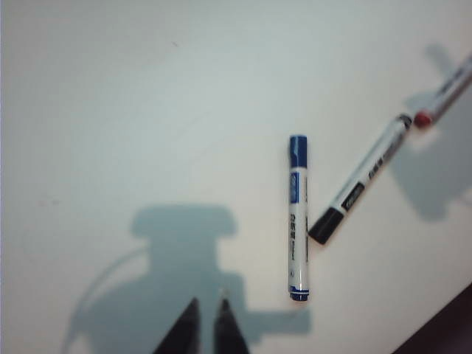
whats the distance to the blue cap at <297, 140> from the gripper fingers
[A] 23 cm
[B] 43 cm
A
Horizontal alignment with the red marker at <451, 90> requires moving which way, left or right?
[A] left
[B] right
B
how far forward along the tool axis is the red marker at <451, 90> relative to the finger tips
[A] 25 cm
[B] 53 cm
A
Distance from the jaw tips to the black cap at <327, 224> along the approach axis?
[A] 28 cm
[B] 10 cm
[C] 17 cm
C
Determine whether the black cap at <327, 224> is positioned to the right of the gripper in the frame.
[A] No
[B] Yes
B
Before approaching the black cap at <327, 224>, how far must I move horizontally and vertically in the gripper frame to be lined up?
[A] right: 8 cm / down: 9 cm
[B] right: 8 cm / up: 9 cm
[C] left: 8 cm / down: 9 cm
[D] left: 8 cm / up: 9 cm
A
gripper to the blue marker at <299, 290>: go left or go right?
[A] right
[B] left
A
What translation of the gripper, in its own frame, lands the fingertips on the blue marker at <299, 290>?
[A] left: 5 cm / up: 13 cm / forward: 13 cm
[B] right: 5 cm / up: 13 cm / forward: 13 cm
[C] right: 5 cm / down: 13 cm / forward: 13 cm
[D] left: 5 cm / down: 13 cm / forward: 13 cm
C
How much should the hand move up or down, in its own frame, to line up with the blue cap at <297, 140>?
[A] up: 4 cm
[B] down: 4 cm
B
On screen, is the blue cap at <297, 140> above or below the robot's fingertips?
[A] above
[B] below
A
